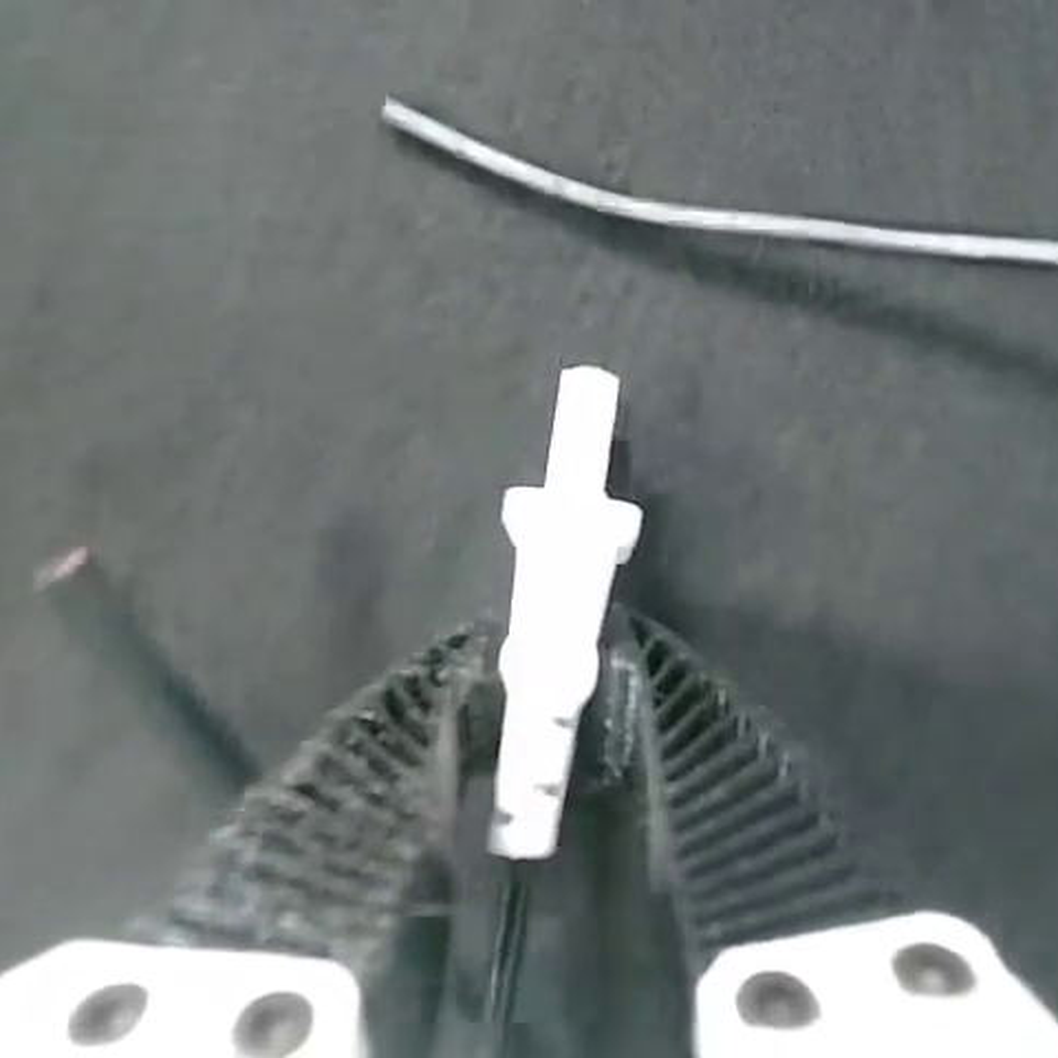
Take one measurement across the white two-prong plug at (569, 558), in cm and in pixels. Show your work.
True size: about 5.6 cm
Edges: (559, 834), (577, 367)
Size in pixels = sqrt((577 - 559)^2 + (834 - 367)^2) = 467 px
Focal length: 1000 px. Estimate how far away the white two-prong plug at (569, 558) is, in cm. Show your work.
Depth = focal length * true size / size in pixels = 1000 * 5.6 / 467 = 12.0 cm
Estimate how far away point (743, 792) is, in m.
0.095
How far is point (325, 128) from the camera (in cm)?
13.6
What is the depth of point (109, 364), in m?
0.135
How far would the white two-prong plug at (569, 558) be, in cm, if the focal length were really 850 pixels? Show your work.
Depth = focal length * true size / size in pixels = 850 * 5.6 / 467 = 10.2 cm
